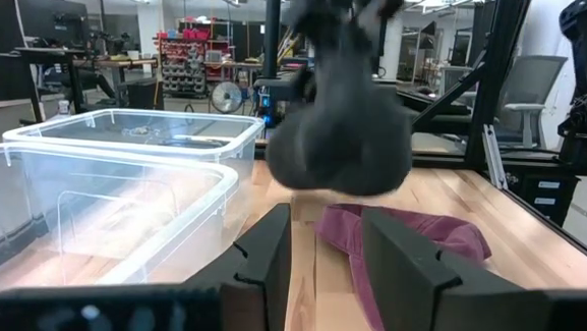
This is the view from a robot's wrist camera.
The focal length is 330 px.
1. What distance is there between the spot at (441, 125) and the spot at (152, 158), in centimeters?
roughly 75.6cm
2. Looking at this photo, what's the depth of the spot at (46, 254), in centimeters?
roughly 40.1cm
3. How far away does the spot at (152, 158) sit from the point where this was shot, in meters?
roughly 0.329m
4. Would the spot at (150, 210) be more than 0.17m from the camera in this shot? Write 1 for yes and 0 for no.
1
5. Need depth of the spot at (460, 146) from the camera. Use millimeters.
roughly 861mm
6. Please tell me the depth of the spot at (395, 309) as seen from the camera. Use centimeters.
roughly 7.9cm
